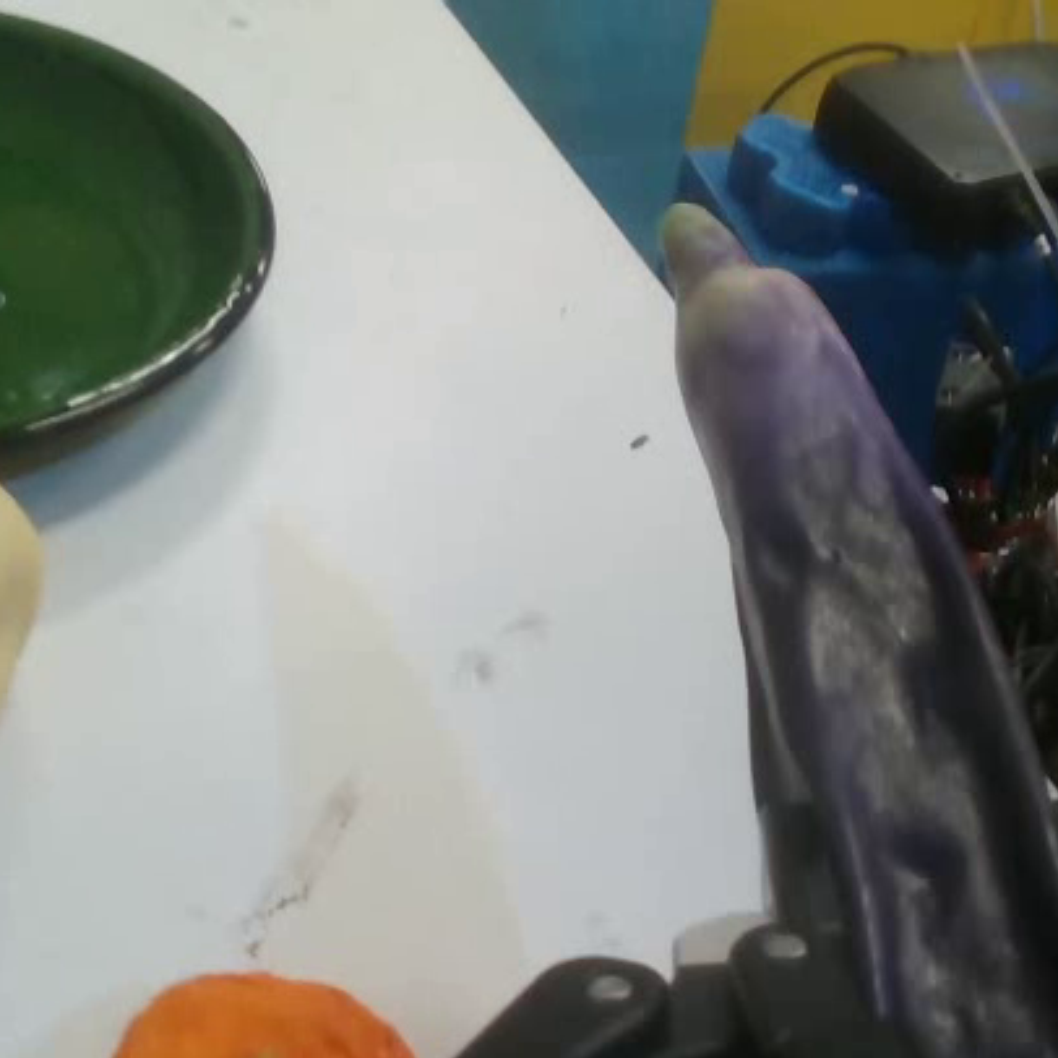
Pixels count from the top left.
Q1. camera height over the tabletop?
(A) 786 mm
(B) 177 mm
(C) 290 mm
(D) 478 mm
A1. C

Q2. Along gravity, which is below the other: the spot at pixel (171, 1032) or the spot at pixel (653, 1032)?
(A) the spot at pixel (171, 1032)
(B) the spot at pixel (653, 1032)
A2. A

